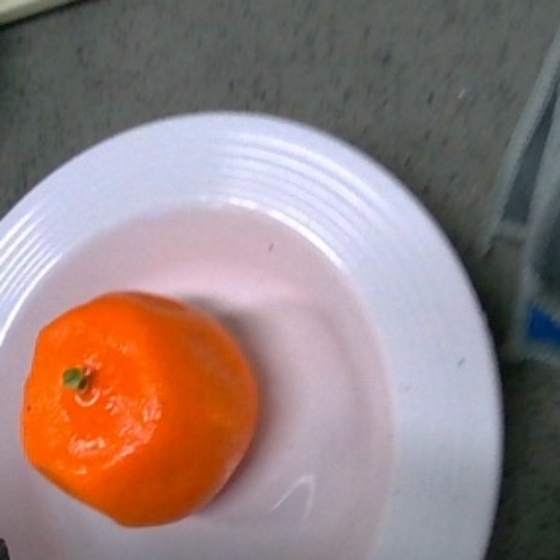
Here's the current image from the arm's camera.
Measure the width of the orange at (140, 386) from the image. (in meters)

Approx. 0.072 m

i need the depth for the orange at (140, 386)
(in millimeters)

Approx. 221 mm

